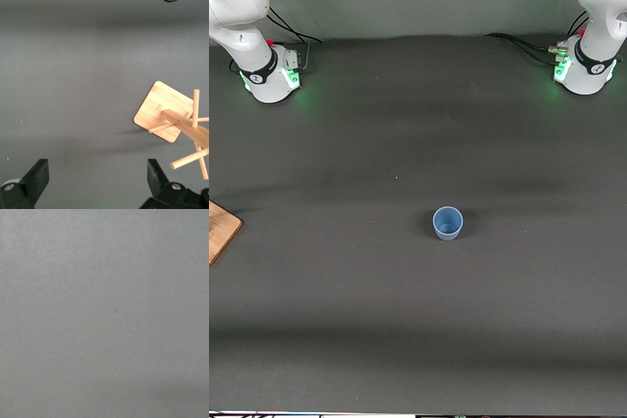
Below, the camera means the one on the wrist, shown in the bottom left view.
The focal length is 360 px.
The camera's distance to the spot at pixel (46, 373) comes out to 553 millimeters.
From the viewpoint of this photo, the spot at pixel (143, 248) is 536 millimeters away.
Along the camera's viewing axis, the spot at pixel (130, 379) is 548 millimeters out.
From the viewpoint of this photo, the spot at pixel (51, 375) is 553 millimeters away.
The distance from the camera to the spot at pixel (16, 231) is 543 millimeters.
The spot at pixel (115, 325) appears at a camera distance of 544 millimeters.
